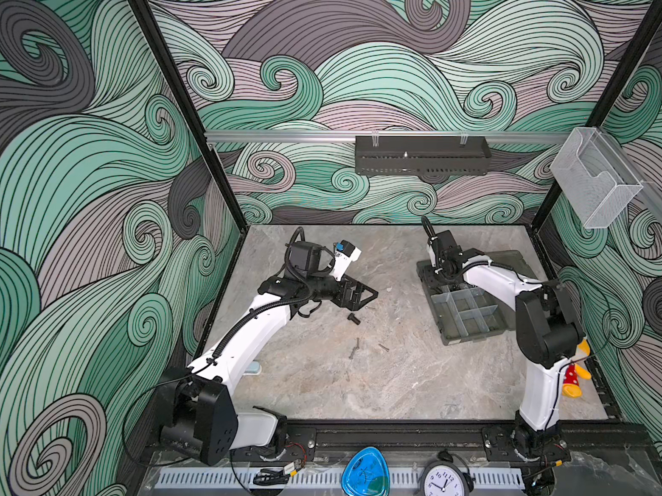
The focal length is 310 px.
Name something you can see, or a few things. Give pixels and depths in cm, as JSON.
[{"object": "black base rail", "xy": [579, 444], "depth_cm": 76.3}, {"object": "white slotted cable duct", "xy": [500, 477], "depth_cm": 71.4}, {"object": "silver long screw", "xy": [358, 339], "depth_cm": 93.2}]
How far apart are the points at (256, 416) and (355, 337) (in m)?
0.40
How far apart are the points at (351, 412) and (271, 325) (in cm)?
41.4
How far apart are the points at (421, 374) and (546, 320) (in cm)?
44.3
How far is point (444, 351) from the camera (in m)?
0.91
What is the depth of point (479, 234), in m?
1.21
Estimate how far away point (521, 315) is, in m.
0.53
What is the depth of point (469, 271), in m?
0.69
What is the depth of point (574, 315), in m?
0.54
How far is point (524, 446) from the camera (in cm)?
66.2
